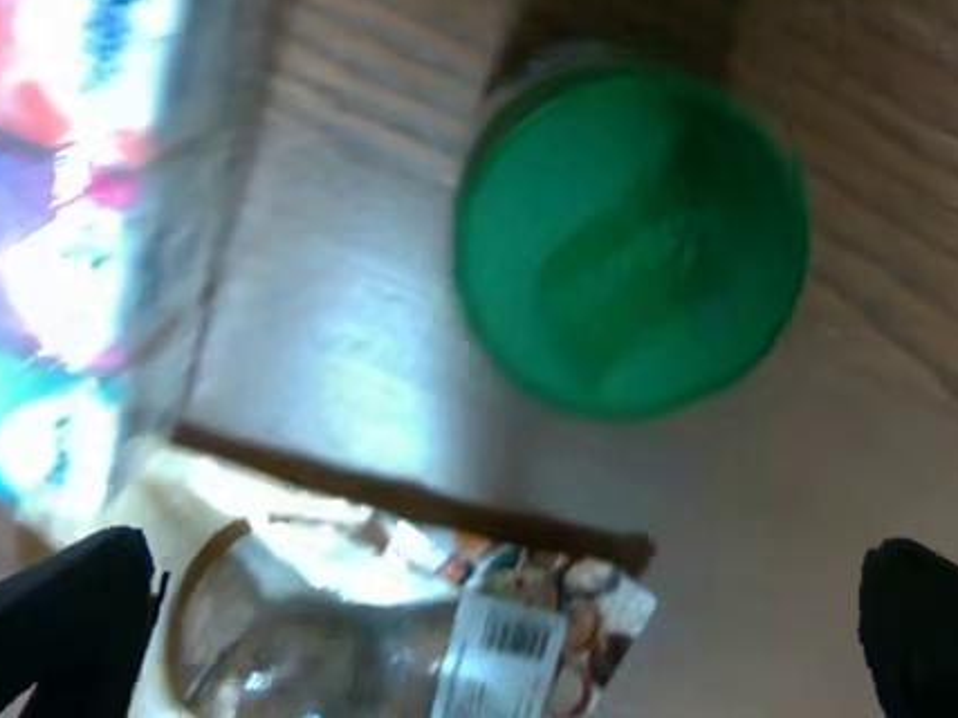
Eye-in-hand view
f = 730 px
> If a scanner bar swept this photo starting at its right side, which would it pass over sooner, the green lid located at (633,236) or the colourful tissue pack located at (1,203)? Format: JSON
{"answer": "the green lid"}
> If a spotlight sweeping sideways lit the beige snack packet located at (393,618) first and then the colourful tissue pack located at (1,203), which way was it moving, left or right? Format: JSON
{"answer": "left"}
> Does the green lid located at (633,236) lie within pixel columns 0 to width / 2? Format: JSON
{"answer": "no"}
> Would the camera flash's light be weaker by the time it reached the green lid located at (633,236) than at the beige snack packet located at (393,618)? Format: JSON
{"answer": "no"}
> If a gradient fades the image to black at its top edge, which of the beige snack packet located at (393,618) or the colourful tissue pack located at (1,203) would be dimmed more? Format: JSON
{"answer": "the colourful tissue pack"}
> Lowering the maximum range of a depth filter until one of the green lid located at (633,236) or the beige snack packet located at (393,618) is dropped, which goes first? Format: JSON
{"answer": "the beige snack packet"}
